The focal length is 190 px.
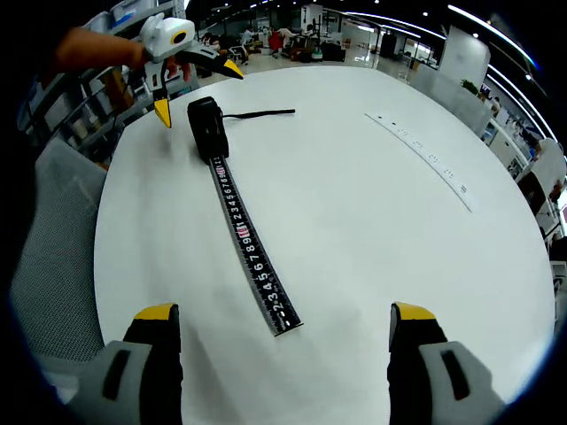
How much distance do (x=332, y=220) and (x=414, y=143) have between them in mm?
272

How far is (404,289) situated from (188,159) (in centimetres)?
34.2

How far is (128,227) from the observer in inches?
7.72

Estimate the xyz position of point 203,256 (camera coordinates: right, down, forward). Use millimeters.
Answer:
(-85, 39, 178)

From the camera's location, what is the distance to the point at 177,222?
200 millimetres

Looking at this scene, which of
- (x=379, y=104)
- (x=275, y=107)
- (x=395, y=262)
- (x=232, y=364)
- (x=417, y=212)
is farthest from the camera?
(x=379, y=104)

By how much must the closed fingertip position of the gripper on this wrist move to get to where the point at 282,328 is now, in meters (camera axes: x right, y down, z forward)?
(-0.007, 0.026, 0.007)

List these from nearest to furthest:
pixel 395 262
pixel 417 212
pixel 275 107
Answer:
1. pixel 395 262
2. pixel 417 212
3. pixel 275 107

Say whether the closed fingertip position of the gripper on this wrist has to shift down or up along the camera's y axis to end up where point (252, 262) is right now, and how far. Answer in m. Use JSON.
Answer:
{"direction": "up", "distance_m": 0.022}

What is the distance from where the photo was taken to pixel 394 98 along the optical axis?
427 millimetres

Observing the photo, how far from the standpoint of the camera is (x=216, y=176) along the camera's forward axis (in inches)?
8.81

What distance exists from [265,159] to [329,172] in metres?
0.089

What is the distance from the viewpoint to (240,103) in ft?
1.195

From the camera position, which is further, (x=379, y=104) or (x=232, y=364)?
(x=379, y=104)

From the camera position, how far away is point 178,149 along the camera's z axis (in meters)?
0.279

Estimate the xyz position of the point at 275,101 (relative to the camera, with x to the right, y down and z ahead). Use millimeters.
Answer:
(-23, -263, 360)

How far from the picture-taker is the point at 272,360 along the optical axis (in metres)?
0.127

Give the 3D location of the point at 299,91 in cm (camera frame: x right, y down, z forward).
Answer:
(3.7, -32.5, 39.7)

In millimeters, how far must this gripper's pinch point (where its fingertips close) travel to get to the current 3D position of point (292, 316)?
22

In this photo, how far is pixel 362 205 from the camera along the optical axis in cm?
20.9

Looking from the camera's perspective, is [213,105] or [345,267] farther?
[213,105]

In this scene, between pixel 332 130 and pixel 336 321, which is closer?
pixel 336 321

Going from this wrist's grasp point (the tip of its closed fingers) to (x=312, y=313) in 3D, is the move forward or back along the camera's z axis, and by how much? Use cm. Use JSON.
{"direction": "forward", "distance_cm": 2.4}

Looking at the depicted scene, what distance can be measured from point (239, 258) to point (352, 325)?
0.125 meters

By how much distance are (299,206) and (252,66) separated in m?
4.141

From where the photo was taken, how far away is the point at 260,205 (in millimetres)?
210

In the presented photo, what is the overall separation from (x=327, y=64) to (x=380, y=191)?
4.259 metres
